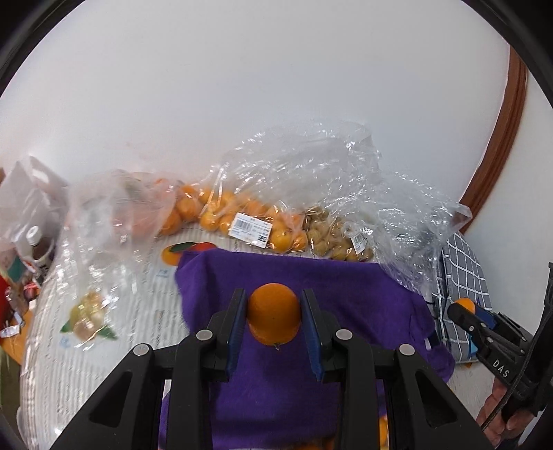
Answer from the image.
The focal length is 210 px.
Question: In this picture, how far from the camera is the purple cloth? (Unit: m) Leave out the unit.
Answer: 0.282

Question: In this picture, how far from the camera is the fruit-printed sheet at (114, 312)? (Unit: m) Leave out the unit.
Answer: 0.189

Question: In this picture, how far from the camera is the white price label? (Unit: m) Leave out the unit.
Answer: 0.307

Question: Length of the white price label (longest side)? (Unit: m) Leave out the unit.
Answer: 0.059

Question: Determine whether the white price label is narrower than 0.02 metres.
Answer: no

